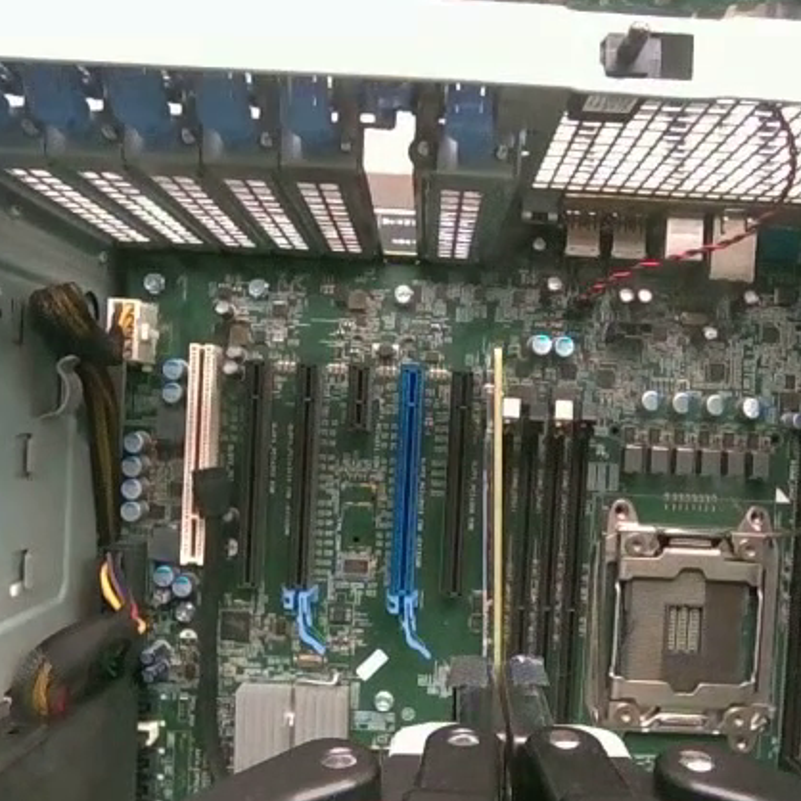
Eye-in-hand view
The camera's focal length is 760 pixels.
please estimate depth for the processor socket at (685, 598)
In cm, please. 30.7 centimeters
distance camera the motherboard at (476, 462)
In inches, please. 12.0 inches
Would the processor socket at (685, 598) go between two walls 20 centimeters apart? yes
